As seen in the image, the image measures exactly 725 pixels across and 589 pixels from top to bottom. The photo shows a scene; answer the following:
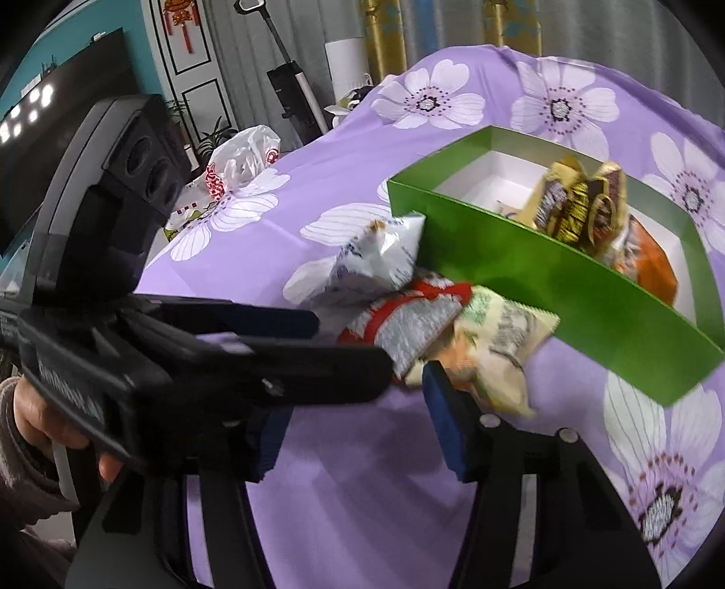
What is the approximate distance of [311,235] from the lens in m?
0.269

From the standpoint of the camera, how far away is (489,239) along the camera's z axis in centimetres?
15.5

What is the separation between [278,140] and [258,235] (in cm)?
55.4

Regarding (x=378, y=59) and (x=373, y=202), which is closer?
(x=373, y=202)

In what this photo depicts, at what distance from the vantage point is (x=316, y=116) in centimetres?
114.2

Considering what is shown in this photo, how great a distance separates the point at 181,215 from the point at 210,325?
2.424ft

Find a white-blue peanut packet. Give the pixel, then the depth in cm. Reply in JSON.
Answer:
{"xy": [376, 263], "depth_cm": 17.5}

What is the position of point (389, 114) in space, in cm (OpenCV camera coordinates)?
(5.2, -37.0, 48.0)

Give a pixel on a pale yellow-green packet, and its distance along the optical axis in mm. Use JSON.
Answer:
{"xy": [503, 345], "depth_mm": 125}

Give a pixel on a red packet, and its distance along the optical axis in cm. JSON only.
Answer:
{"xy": [408, 317], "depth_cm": 15.6}

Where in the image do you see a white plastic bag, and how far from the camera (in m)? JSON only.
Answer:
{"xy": [245, 159], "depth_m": 0.664}

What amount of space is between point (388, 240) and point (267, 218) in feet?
0.609

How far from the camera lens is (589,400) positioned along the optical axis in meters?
0.122

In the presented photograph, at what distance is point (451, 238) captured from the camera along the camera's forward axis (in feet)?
0.586

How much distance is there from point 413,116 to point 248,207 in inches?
15.45

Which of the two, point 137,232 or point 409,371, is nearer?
point 137,232

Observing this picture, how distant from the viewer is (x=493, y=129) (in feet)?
0.857

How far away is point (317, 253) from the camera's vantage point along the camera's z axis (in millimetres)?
249

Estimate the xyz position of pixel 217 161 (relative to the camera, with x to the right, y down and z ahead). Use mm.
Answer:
(-408, -376, 631)

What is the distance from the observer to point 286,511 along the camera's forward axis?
0.110m

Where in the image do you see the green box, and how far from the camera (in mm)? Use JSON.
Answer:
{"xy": [544, 290], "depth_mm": 144}

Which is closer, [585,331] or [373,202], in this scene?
[585,331]
